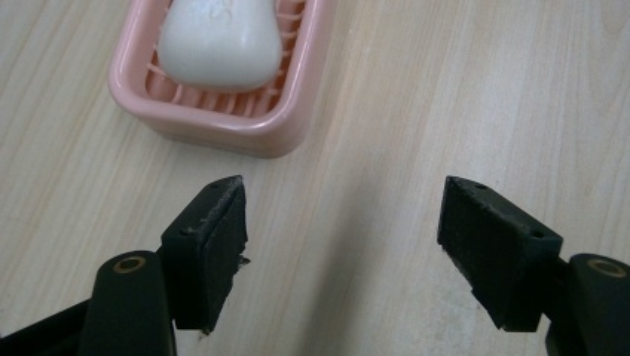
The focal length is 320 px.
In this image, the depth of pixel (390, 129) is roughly 0.158 m.
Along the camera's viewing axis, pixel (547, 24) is 0.164 m out.
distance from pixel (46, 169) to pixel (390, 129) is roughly 0.175 m
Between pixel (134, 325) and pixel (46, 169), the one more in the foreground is pixel (134, 325).
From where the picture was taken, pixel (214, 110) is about 0.149 m away.
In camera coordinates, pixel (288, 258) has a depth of 0.150 m.
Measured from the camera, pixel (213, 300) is 0.073 m away.
